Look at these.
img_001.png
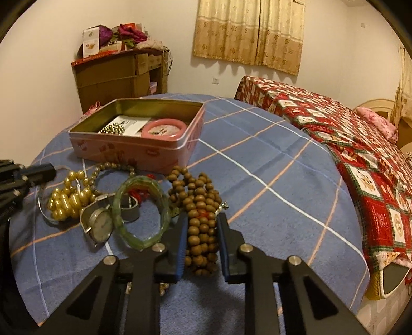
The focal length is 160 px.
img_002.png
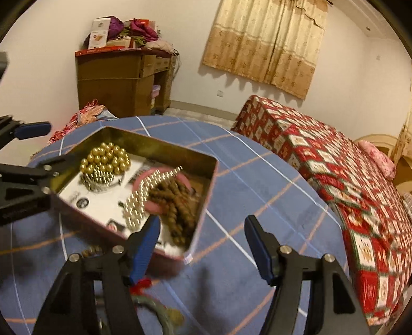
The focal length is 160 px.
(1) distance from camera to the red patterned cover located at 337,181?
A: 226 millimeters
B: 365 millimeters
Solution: B
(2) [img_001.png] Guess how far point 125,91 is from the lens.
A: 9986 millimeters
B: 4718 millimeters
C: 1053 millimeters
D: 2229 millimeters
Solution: C
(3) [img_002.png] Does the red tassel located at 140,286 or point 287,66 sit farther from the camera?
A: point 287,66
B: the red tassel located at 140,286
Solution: A
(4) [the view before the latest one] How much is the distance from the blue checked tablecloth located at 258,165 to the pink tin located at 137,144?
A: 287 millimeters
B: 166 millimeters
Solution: B
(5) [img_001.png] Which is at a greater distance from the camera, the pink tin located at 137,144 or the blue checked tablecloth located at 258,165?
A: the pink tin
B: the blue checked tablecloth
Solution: B
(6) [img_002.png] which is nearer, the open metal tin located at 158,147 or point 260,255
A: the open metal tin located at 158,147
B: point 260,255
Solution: B
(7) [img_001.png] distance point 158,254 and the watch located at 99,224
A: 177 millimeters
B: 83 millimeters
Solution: B
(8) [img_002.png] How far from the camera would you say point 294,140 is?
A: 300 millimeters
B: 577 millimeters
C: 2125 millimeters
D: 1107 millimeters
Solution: B
